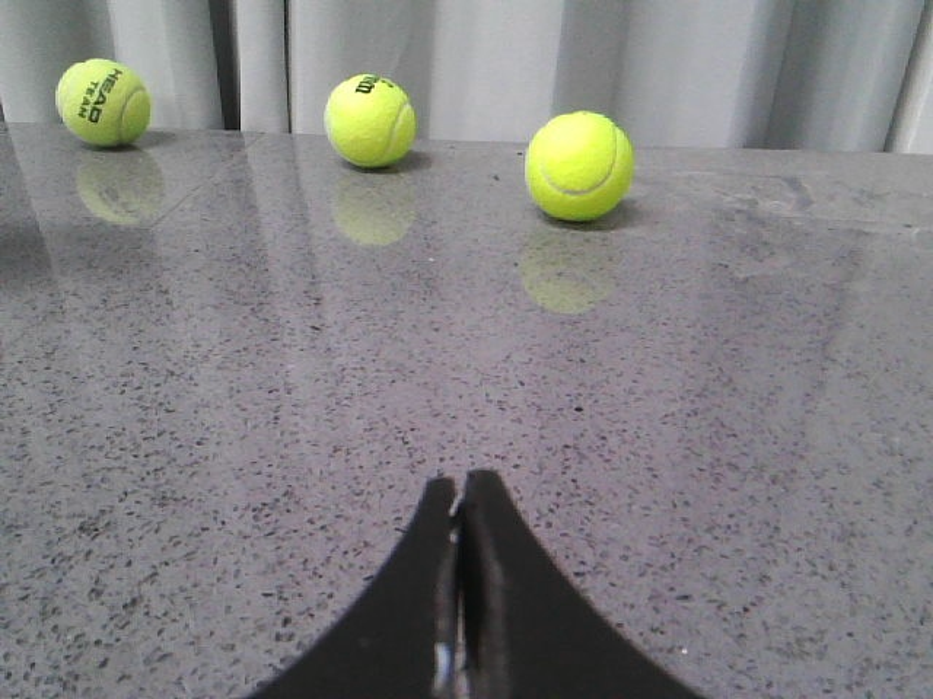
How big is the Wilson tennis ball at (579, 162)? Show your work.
Actual size ≈ 6.4 cm
Opposite edges: (579, 112), (579, 220)
Apparent size = 220 − 112 = 108 px
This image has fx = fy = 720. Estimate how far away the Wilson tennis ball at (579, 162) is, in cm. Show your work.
Distance from the camera = focal length × actual size ÷ apparent size = 720 × 6.4 ÷ 108 = 42.7 cm
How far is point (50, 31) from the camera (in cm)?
62.6
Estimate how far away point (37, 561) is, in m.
0.199
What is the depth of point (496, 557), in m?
0.086
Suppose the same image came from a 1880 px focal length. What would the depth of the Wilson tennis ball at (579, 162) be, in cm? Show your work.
Distance from the camera = focal length × actual size ÷ apparent size = 1880 × 6.4 ÷ 108 = 111.4 cm
